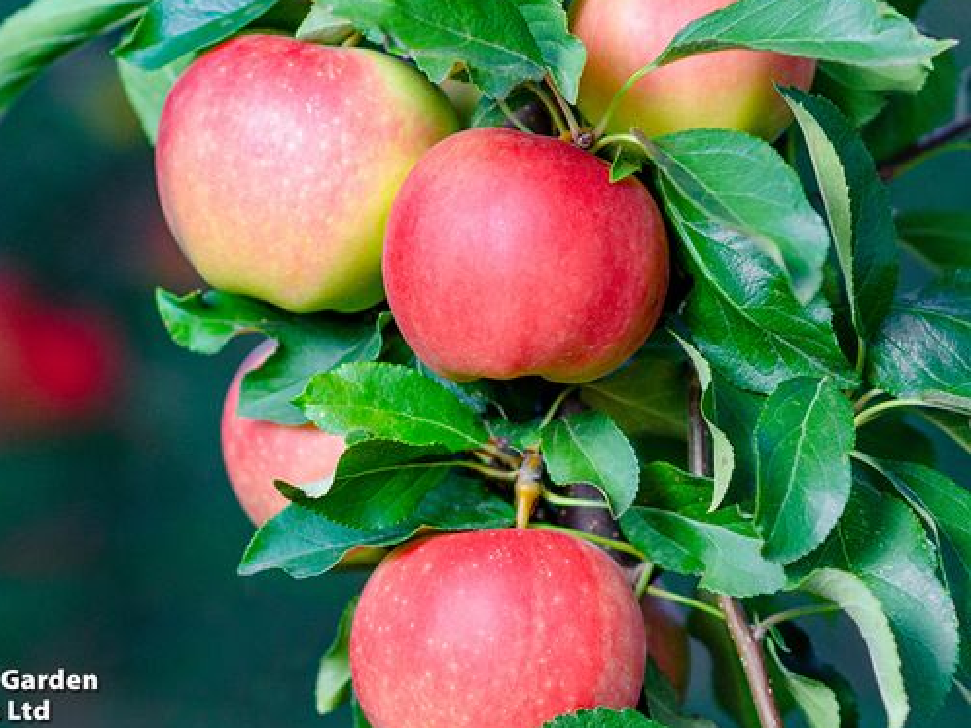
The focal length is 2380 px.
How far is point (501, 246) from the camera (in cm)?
59.9
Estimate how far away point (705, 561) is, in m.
0.61
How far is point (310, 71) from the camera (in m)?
0.66
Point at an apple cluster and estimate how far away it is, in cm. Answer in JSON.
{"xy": [436, 230], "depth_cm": 60.8}
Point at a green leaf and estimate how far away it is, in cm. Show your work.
Location: (816, 36)
Endpoints: (683, 28), (948, 47)
Apparent span = √((948 − 683)² + (47 − 28)²) = 266 px
True span ≈ 6.5 cm
Depth = focal length × true span / apparent span = 2380 × 6.5 / 266 = 58.2 cm
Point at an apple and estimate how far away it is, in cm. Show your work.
Location: (290, 166)
Endpoints: (201, 275), (388, 57)
Apparent span = √((388 − 201)² + (275 − 57)²) = 287 px
True span ≈ 8.0 cm
Depth = focal length × true span / apparent span = 2380 × 8.0 / 287 = 66.3 cm
